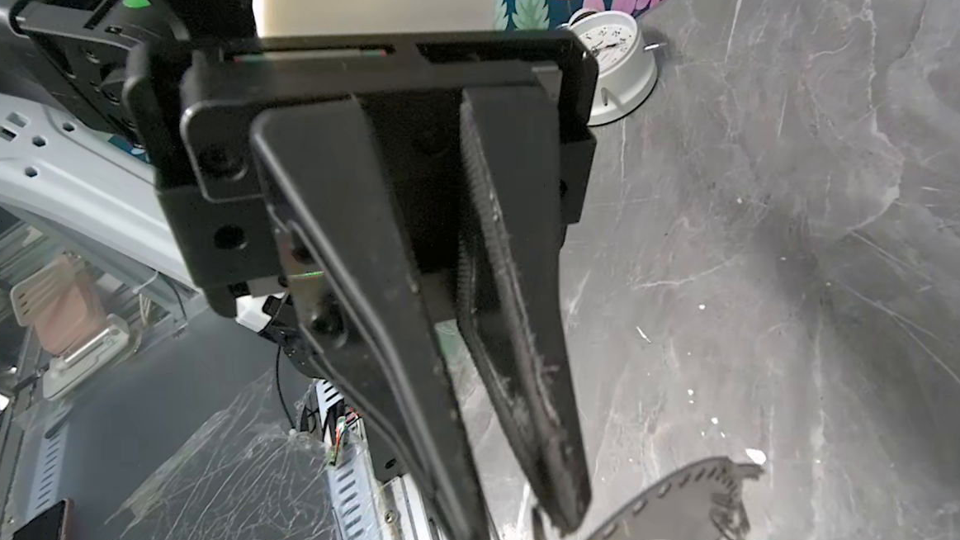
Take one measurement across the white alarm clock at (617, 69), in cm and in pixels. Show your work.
True span ≈ 11.2 cm
Edges: (605, 11), (626, 113)
Span in pixels = √((626 - 605)² + (113 - 11)²) = 104 px
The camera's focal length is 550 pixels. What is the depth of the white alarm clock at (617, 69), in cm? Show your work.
Depth = focal length × true span / span in pixels = 550 × 11.2 / 104 = 59.2 cm
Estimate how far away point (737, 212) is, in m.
0.482
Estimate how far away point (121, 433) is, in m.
0.629
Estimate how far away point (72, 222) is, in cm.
33.6
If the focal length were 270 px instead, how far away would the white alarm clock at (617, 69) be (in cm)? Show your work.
Depth = focal length × true span / span in pixels = 270 × 11.2 / 104 = 29.1 cm
